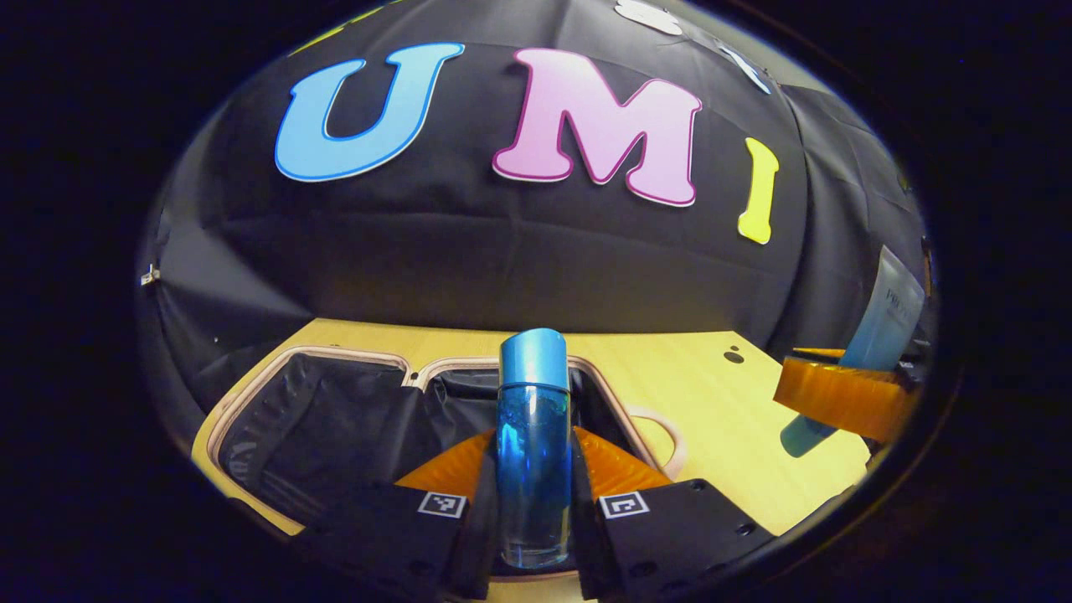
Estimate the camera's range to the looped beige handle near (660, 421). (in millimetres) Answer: 332 mm
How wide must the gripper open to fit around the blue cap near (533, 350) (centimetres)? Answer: 3.4 cm
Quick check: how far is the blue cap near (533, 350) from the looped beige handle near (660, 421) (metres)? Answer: 0.320 m
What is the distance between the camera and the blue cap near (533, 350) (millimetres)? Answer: 131 mm
